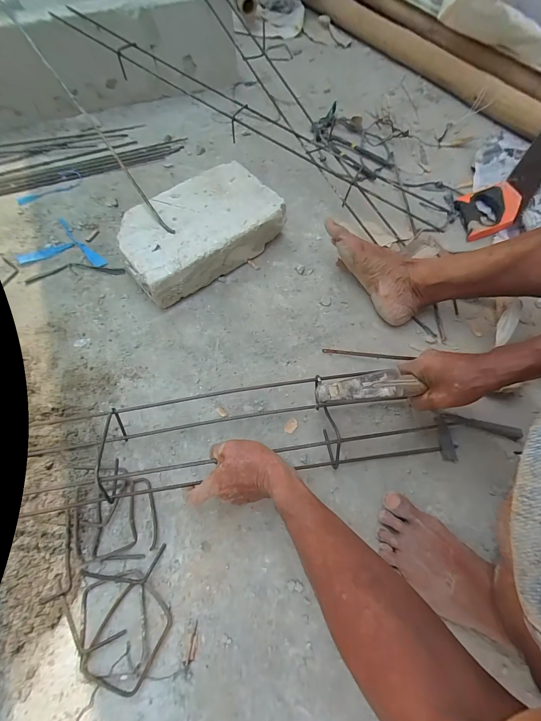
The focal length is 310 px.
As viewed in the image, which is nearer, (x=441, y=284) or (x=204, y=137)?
(x=441, y=284)

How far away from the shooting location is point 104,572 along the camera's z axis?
40.3 centimetres

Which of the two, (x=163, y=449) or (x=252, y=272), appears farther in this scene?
(x=252, y=272)

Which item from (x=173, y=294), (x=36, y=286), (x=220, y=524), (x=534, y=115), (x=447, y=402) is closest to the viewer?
(x=447, y=402)

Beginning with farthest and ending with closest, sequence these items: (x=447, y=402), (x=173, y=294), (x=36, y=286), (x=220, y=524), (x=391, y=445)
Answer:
(x=36, y=286)
(x=173, y=294)
(x=391, y=445)
(x=220, y=524)
(x=447, y=402)

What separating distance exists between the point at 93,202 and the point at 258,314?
516 millimetres

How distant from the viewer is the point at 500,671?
352 millimetres

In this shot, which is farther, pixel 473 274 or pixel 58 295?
pixel 58 295

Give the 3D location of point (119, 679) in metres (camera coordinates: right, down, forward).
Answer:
(-0.173, 0.366, 0.354)

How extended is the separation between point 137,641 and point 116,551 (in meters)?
0.104

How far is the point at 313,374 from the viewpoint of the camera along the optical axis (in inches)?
20.90

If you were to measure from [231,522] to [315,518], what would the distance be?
0.180 m

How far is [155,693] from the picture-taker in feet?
1.158

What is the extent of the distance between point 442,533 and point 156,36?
1333 mm

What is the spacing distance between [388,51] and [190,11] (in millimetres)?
720

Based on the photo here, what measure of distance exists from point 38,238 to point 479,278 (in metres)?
0.876

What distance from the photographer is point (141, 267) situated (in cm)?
53.6

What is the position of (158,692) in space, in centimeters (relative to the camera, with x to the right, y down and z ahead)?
(-12.9, 38.0, 35.3)

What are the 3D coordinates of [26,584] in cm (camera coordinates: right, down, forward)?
(-30.3, 27.8, 38.3)

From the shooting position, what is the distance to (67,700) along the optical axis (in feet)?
1.154

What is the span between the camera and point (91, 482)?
444 mm

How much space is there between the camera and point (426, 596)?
0.370 meters

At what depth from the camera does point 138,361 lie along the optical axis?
54.3cm
